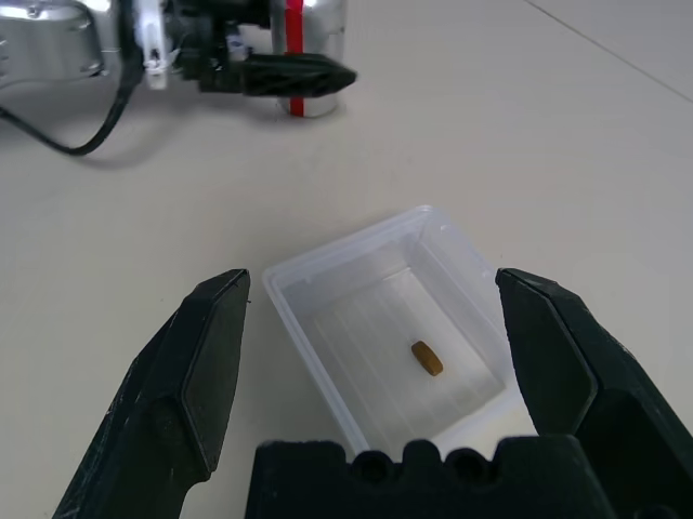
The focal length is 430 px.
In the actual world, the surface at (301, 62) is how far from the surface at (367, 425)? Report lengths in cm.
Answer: roughly 23.2 centimeters
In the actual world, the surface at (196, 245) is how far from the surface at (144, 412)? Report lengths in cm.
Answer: roughly 22.2 centimeters
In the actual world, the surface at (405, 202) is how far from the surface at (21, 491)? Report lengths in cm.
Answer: roughly 27.4 centimeters
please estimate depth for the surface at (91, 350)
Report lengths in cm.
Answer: roughly 23.4 centimeters
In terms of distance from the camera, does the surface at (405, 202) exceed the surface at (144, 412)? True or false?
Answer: true
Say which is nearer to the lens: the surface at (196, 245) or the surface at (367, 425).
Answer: the surface at (367, 425)
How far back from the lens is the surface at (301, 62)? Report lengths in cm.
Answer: roughly 28.5 centimeters
